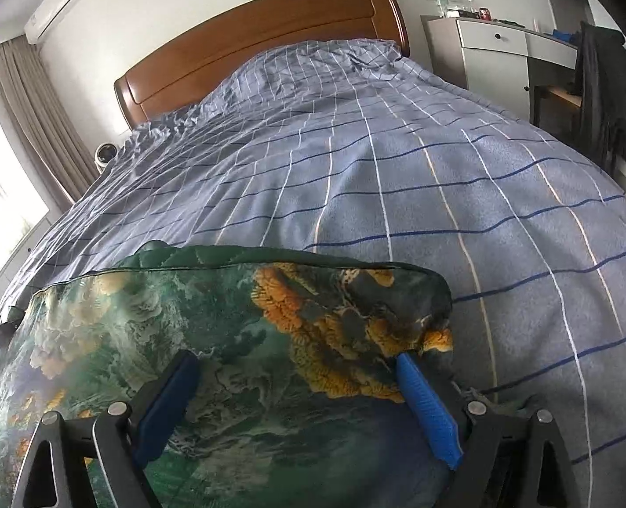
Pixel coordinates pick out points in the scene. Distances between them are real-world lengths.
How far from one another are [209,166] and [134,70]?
168.8cm

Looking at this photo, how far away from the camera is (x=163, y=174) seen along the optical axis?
482 millimetres

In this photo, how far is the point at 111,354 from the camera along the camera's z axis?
114 millimetres

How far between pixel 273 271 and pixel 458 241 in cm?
11.4

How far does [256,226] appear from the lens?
22.9 cm

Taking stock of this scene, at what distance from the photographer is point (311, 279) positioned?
0.400 feet

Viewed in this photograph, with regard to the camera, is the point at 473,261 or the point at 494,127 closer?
the point at 473,261

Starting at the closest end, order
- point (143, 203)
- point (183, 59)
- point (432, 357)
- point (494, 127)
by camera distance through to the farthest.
point (432, 357), point (494, 127), point (143, 203), point (183, 59)

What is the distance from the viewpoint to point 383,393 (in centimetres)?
9.9

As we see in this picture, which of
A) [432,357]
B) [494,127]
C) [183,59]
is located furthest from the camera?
[183,59]

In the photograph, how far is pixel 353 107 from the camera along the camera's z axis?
472 mm

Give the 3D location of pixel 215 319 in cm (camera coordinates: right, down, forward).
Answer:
(-4.5, 3.0, 11.8)

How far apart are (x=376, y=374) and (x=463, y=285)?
0.071 meters

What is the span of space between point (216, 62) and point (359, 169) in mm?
1549

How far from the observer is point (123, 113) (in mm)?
1397

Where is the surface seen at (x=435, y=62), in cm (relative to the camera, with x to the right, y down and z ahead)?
(75.9, -117.2, 121.3)

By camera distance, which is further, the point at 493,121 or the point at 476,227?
the point at 493,121

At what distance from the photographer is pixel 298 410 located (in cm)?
9.9

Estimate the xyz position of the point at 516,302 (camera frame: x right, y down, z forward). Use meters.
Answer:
(0.107, 0.022, 0.111)

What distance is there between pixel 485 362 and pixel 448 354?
0.026 m

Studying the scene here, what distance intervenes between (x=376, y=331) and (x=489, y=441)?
6.8 centimetres

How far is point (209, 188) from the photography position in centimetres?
34.6

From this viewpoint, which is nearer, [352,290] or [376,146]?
[352,290]
